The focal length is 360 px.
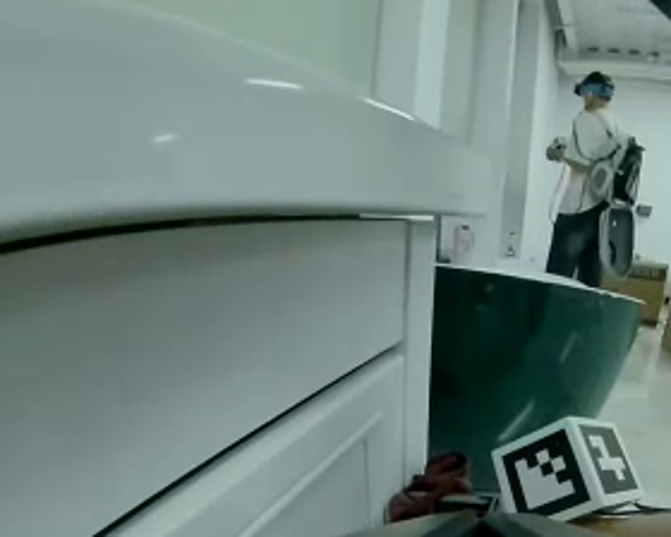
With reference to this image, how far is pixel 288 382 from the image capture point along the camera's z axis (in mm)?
180

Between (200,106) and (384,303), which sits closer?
(200,106)

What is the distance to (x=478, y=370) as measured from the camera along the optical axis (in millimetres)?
464

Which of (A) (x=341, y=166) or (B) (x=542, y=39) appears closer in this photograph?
(A) (x=341, y=166)

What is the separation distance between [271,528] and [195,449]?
0.240 feet

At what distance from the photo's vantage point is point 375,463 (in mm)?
249

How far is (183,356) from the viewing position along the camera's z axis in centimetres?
13.5

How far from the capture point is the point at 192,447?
13.7cm

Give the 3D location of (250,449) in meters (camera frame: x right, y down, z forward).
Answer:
(-0.044, 0.082, 0.163)

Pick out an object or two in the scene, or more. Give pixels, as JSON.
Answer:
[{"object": "standing person", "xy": [597, 188]}]

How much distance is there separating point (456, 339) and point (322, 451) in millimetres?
316

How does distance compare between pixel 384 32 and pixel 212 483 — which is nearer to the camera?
pixel 212 483

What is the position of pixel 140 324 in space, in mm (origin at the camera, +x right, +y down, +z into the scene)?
(-65, 16, 122)

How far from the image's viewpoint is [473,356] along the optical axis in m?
0.459

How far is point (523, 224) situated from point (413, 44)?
6.387 feet

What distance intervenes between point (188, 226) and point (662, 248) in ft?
14.527

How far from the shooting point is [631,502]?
0.140 meters

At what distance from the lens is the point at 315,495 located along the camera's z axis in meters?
0.197
